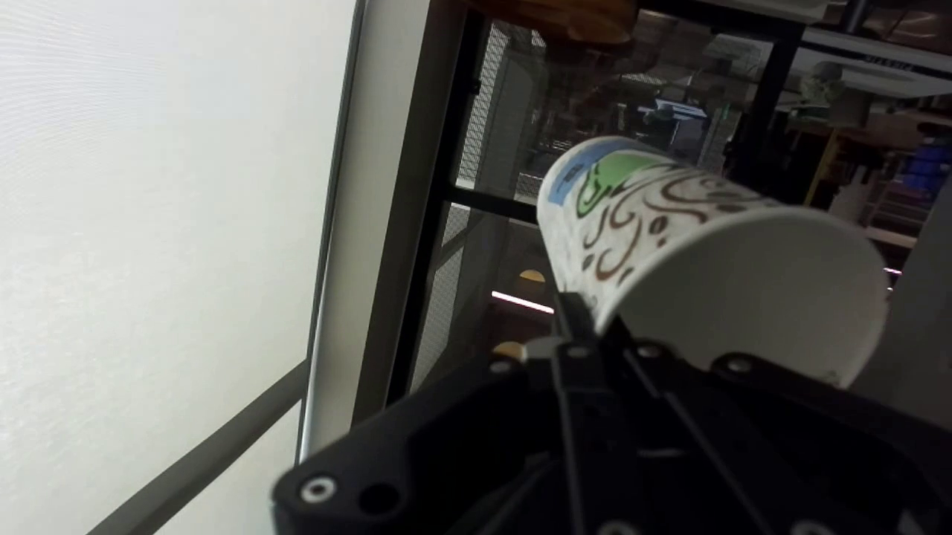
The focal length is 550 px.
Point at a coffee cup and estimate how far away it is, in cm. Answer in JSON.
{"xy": [631, 212], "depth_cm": 15.8}
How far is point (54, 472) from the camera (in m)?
0.564
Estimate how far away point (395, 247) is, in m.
1.116
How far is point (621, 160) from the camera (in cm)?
18.6
